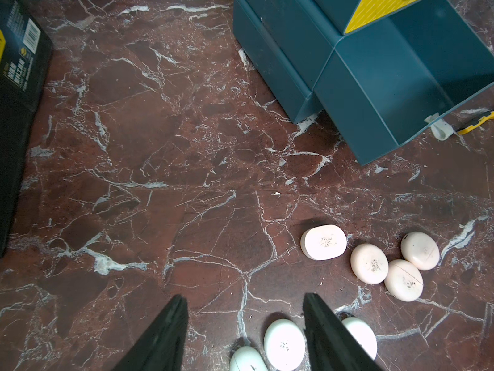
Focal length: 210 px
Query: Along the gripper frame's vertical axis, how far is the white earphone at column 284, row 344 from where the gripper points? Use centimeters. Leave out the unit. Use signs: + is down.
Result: +17.9
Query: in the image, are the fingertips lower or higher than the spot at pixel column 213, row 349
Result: higher
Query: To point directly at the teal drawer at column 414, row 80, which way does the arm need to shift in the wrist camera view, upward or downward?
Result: up
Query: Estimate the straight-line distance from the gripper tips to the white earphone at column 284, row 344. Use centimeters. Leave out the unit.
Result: 20.0
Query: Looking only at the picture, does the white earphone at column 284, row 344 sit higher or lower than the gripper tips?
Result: lower
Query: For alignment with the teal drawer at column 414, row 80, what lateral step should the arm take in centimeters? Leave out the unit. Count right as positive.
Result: +24.2
